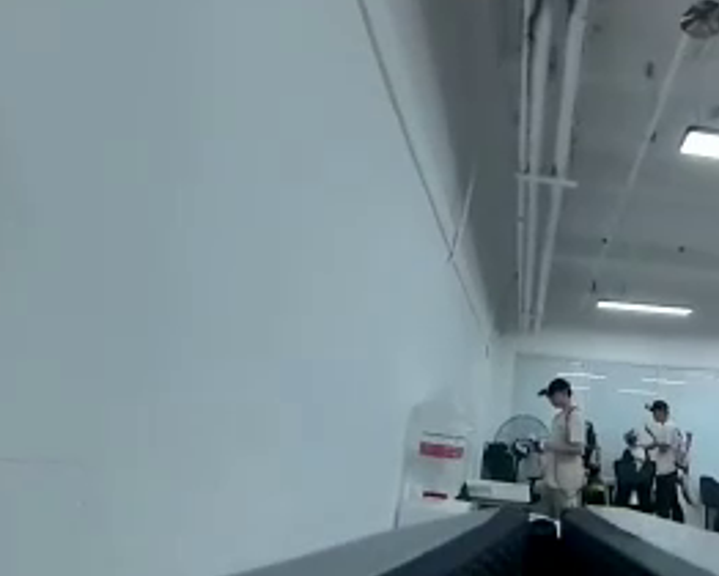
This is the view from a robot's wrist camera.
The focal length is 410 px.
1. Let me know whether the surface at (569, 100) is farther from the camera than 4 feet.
yes
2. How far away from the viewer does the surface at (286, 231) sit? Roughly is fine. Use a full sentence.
Seen from the camera, the surface at (286, 231) lies at a depth of 3 feet.
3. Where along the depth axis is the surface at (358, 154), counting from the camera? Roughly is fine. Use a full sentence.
From where the picture was taken, the surface at (358, 154) is about 4 feet away.
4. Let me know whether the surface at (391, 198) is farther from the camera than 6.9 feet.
no
